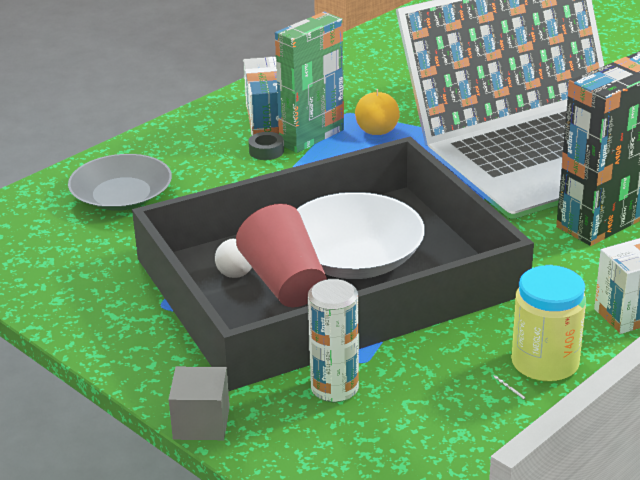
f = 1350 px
Operator: Is it the bowl at (361, 233) or the jar at (548, 323) that's farther from the camera?
Robot: bowl
Operator: Checking: how far is the plate at (120, 181) from my camera right now in meters? Leave out the unit.
Robot: 1.89
Operator: How far would I have to move to get from the jar at (548, 323) to the plate at (120, 181) in a straight line in meters? Leave out the unit.
Robot: 0.70
Operator: From the camera, how far is the laptop at (499, 90) in meters? Leave out the unit.
Robot: 1.99
Operator: Assess if the spot at (552, 117) is at a larger distance from the camera than the spot at (302, 249). True or false?
Robot: True
Operator: Measure the laptop at (499, 90) to the bowl at (361, 233), straight line. Answer in meters. Leave out the unit.
Robot: 0.38
